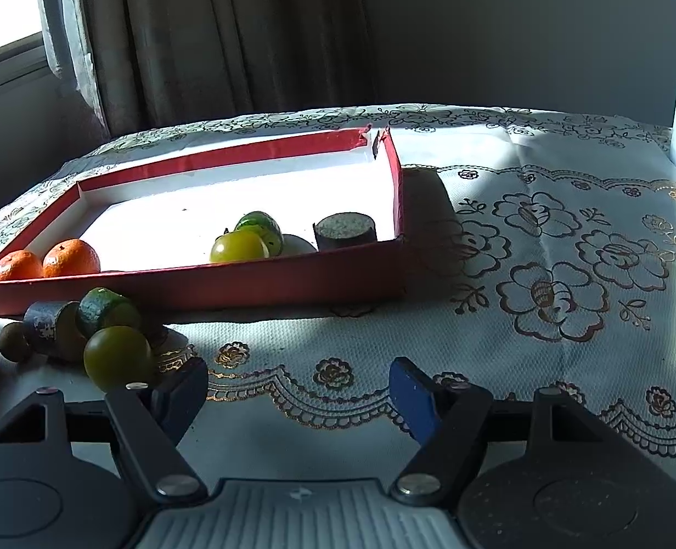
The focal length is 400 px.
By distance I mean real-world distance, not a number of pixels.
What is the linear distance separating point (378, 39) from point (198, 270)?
1.20 metres

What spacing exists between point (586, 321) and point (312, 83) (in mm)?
1109

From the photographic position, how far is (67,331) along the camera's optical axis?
18.5 centimetres

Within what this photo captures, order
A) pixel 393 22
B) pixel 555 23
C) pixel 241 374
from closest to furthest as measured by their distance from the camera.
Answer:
pixel 241 374 < pixel 555 23 < pixel 393 22

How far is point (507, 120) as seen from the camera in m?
0.47

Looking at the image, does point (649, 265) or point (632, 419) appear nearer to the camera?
point (632, 419)

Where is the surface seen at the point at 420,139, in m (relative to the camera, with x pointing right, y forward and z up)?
(0.091, 0.423, 0.145)

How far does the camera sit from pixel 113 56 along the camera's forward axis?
63.7 cm

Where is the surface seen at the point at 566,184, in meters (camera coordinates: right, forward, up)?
(0.198, 0.308, 0.075)

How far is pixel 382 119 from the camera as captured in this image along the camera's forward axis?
1.618ft

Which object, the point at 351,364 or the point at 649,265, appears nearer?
the point at 351,364

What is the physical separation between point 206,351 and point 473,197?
22.3cm

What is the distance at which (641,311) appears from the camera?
0.596 ft

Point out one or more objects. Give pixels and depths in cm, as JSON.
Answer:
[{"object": "floral tablecloth", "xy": [550, 257], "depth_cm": 23.0}, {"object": "green round fruit", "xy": [117, 357], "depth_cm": 16.5}]

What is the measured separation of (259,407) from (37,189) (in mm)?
593

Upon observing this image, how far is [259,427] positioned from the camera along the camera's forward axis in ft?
0.53

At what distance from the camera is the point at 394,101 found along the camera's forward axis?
1.23m

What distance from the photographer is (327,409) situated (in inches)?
6.50
